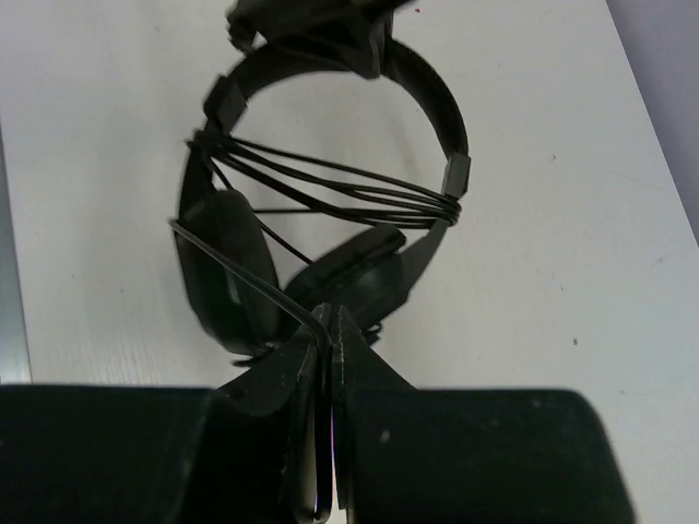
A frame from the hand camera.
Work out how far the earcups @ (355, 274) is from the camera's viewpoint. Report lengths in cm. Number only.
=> 21.7
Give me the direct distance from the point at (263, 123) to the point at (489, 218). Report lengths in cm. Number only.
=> 24.7
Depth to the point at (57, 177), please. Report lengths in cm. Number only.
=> 35.1
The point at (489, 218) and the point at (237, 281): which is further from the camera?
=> point at (489, 218)
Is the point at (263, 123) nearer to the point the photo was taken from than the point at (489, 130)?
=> yes
